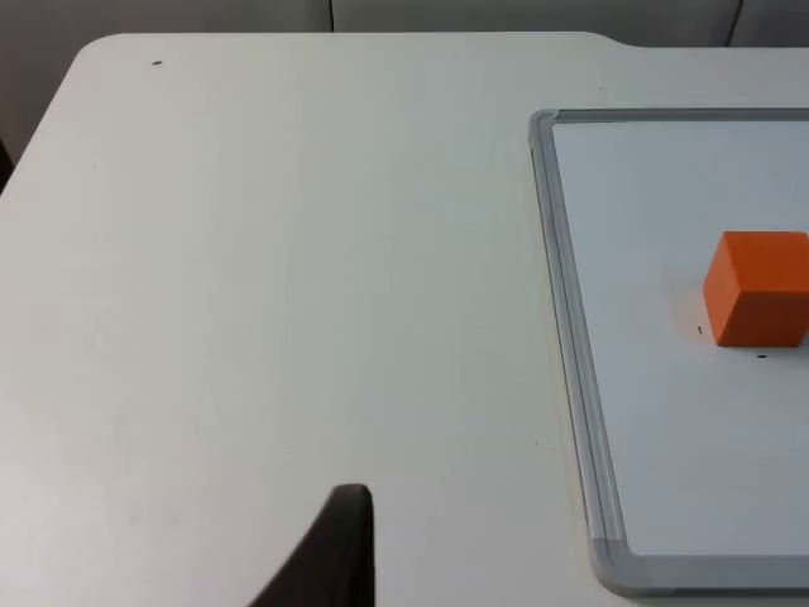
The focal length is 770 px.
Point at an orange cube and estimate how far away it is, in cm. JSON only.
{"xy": [756, 281], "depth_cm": 44.1}
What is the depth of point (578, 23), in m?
0.775
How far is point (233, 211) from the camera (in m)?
0.576
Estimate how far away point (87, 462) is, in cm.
43.5
